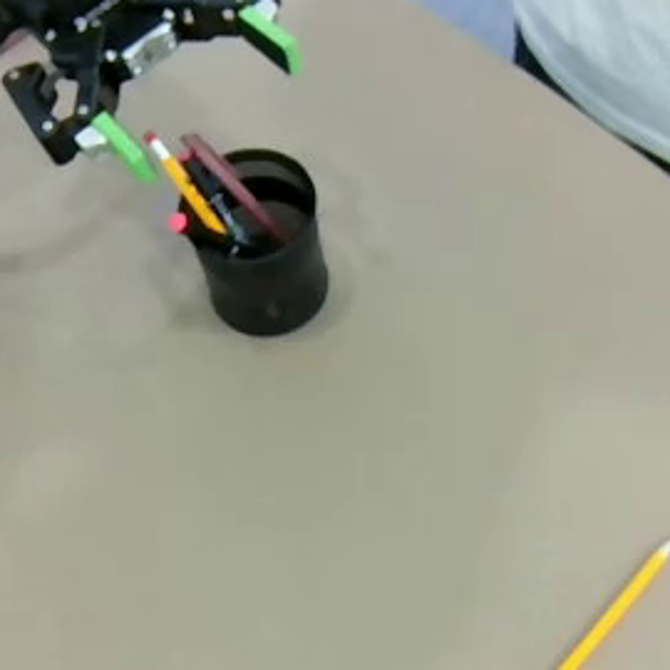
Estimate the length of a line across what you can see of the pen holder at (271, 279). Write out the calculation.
True span ≈ 11.9 cm
Edge pixels: (239, 153), (272, 333)
Apparent span = √((272 − 239)² + (333 − 153)²) = 183 px
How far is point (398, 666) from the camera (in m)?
0.521
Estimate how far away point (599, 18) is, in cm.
67.5
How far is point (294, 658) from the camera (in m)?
0.530
